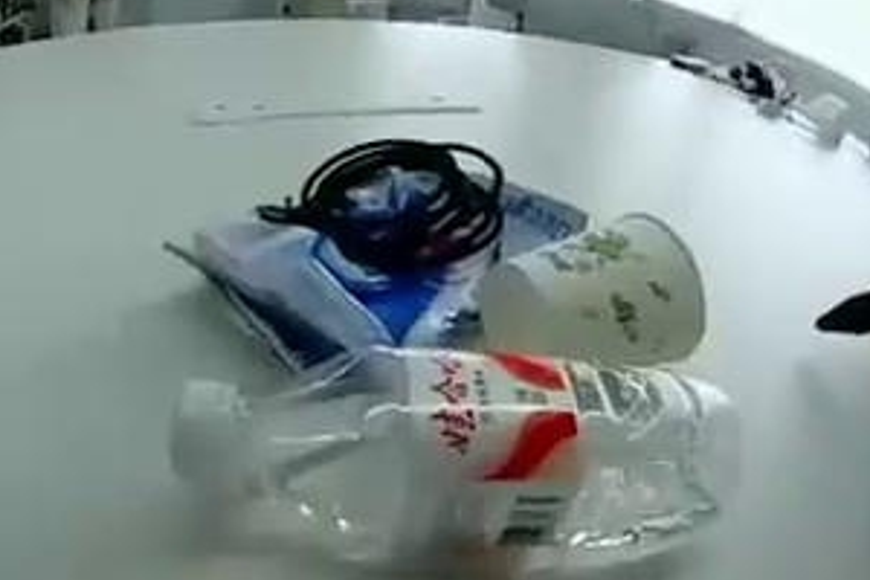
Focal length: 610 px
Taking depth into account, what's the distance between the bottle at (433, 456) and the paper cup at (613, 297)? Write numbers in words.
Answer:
Five inches.
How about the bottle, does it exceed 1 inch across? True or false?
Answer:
True.
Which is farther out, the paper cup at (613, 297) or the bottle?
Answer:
The paper cup.
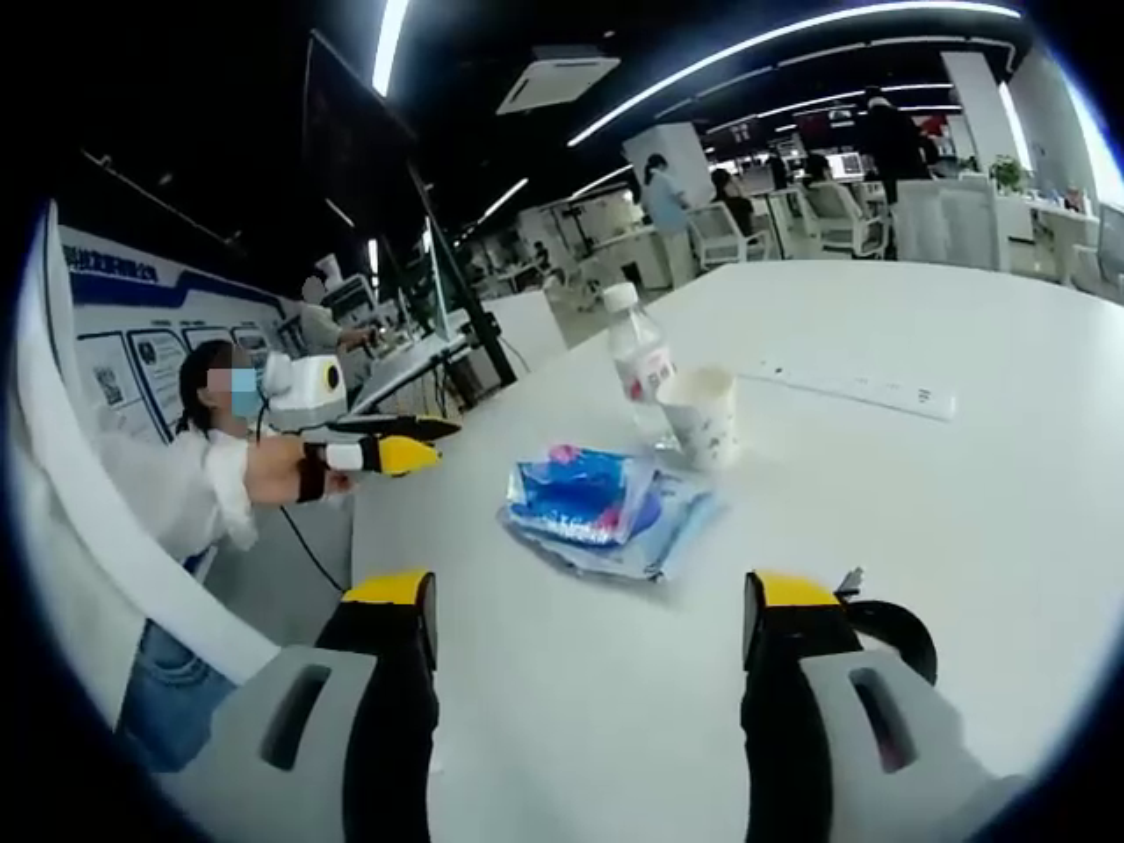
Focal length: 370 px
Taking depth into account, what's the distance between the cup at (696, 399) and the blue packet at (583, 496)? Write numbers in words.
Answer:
Five inches.
